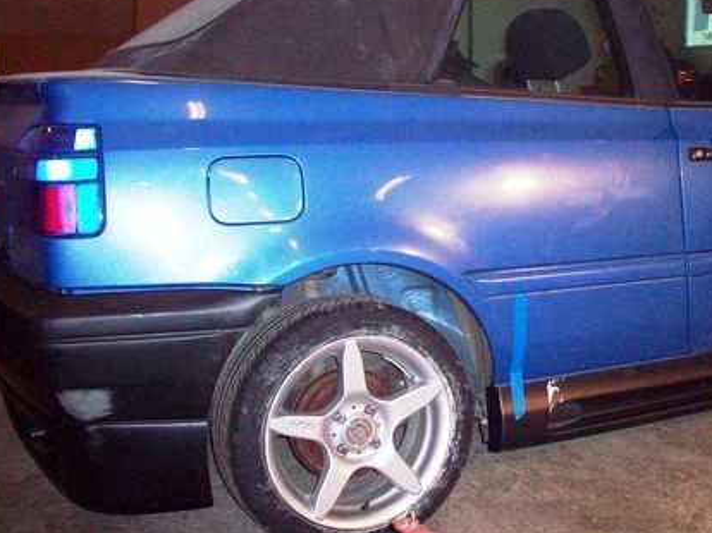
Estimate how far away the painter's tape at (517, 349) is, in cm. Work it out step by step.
Opposite edges: (519, 293), (517, 420)
Physical size ≈ 29.0 cm
Apparent size = √((519 − 517)² + (420 − 293)²) = 127 px
Focal length ≈ 1180 px
Depth = focal length × physical size / apparent size = 1180 × 29.0 / 127 = 269.4 cm
